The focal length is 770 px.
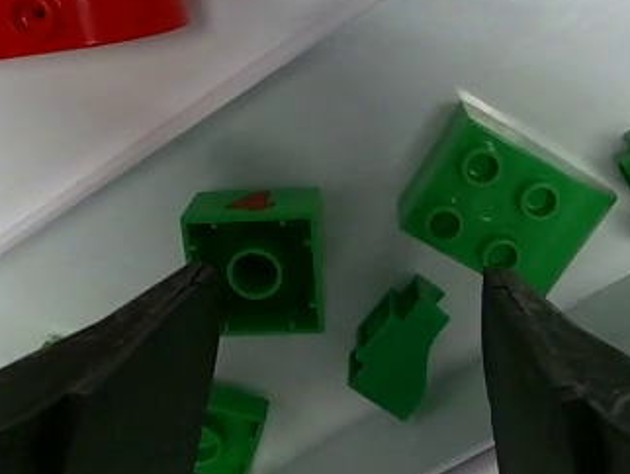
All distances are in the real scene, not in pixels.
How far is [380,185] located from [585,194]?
5.2cm

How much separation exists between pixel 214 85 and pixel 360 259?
0.195 ft

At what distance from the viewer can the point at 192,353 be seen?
0.437ft

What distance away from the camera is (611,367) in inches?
3.59

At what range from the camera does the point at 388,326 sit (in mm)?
197

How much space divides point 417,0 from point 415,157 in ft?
0.127

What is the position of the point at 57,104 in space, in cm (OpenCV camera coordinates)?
(-6.4, -3.3, 19.6)

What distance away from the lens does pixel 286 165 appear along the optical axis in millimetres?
198

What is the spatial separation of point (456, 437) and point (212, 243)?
3.08 inches

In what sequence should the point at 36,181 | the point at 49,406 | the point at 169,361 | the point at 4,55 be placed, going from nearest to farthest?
the point at 49,406, the point at 169,361, the point at 4,55, the point at 36,181

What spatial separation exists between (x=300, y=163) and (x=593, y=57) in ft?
0.255

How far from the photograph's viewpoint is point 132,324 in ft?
0.369

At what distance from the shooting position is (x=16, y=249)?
21.2 cm

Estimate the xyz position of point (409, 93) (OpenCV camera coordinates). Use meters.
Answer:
(0.024, -0.036, 0.188)

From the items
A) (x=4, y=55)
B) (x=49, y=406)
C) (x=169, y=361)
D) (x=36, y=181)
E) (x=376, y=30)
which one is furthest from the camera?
(x=36, y=181)

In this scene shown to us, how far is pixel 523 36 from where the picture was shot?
0.181 m

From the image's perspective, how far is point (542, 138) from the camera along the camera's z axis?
19.0cm

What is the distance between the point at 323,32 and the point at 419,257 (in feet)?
0.210

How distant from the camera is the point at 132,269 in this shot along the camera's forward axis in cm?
21.2

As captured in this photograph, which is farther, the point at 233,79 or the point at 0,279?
the point at 0,279

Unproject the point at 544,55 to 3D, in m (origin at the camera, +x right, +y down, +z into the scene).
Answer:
(0.056, -0.044, 0.182)

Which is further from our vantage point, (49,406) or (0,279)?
(0,279)

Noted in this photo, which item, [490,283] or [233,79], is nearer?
[490,283]
